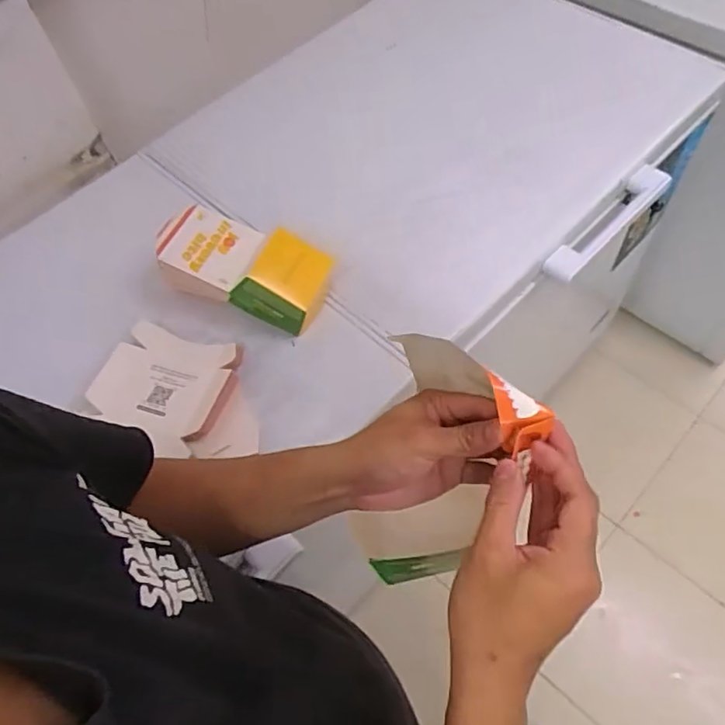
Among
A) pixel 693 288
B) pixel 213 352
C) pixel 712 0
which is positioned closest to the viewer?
pixel 213 352

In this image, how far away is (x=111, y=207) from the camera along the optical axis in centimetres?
109.0

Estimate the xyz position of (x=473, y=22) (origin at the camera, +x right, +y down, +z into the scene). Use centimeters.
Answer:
(23.7, -72.4, 127.0)

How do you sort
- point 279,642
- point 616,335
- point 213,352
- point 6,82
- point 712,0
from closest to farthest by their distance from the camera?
point 279,642, point 213,352, point 6,82, point 712,0, point 616,335

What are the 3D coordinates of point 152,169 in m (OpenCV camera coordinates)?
(-0.388, -0.356, 1.102)

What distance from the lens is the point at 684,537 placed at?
1606 mm

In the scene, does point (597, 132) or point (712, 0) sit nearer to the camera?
point (597, 132)

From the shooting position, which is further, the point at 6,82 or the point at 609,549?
the point at 609,549

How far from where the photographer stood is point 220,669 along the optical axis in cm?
30.6

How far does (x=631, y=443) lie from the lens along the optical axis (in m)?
1.732

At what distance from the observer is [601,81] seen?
1.097 metres

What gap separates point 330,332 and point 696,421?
1.347 meters

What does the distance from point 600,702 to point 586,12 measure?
1593mm

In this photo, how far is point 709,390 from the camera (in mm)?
1772

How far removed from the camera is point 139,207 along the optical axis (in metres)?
1.071

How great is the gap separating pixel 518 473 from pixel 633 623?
1459 millimetres

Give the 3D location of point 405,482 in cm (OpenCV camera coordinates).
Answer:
(2.9, 8.1, 40.4)

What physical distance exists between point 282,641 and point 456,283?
684 mm

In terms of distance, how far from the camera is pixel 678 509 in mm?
1630

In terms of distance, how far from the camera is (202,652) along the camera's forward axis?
0.992 feet

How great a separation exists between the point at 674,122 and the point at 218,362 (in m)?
0.896

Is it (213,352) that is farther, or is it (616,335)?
(616,335)

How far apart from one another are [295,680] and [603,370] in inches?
66.62
